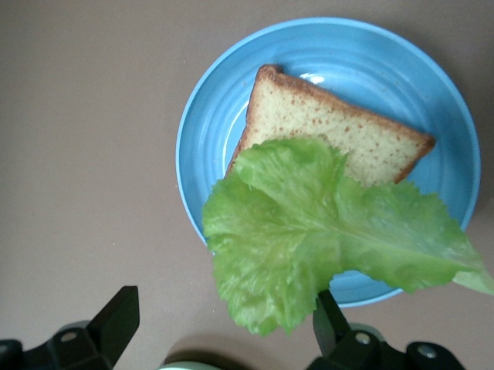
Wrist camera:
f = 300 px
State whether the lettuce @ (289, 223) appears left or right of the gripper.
right
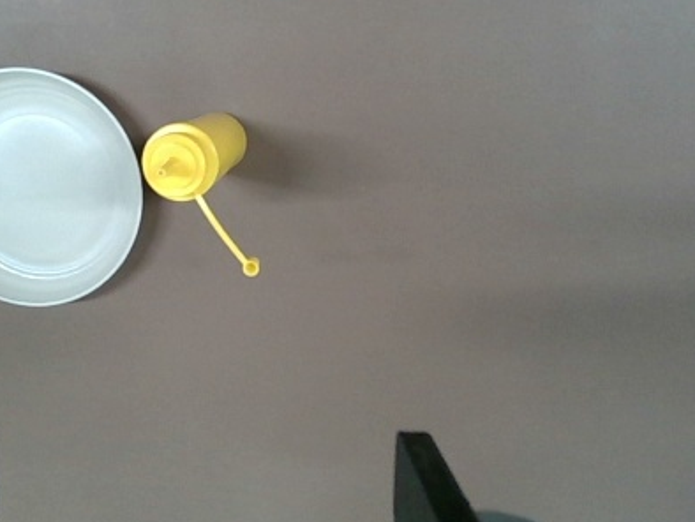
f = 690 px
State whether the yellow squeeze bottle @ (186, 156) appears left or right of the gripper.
left
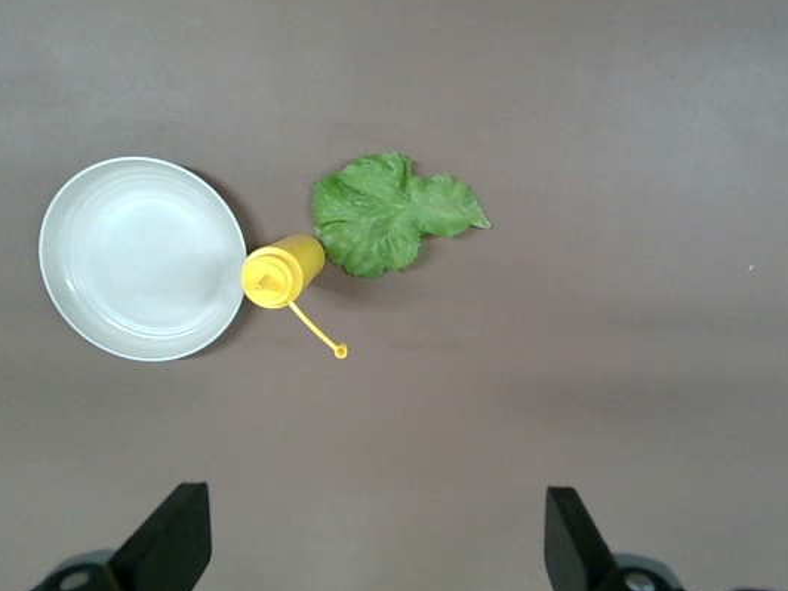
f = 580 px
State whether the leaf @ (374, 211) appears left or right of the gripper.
left
